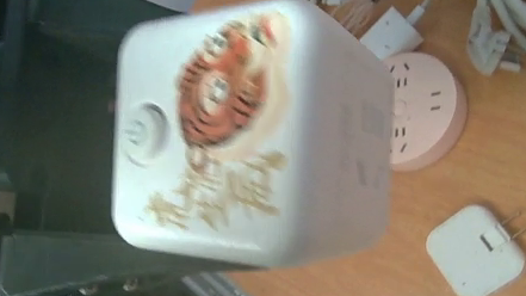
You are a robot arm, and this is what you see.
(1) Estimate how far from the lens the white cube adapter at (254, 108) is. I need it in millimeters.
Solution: 97 mm.
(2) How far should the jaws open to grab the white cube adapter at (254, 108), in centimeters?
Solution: 7.2 cm.
